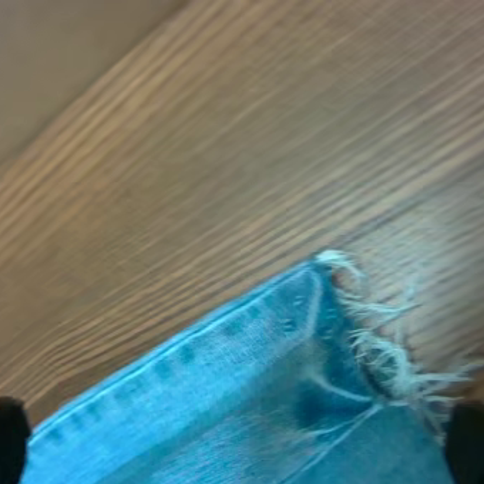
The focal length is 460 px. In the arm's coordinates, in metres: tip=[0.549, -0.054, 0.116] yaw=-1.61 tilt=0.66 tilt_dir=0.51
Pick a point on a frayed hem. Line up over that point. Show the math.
Frayed hem: pixel (376, 349)
Spot straight below the gripper: (339, 364)
Gap right in the picture ~ 0.016 m
Gap up in the picture ~ 0.008 m
Picture right, in the arm's axes = (cos(yaw), sin(yaw)) = (cos(-1.61), sin(-1.61)) = (-0.039, -0.999)
Picture up, in the arm's axes = (-sin(yaw), cos(yaw)) = (0.999, -0.039)
Move = gap right * picture right + gap up * picture up = 0.016 * (-0.039, -0.999) + 0.008 * (0.999, -0.039) = (0.007, -0.016) m
Goal = tip + move = (0.549, -0.054) + (0.007, -0.016) = (0.556, -0.070) m
Distance to move = sqrt(0.007**2 + (-0.016)**2) = 0.017 m
Lined up before the move (within 0.02 m)? 0.017 < 0.02, so yes
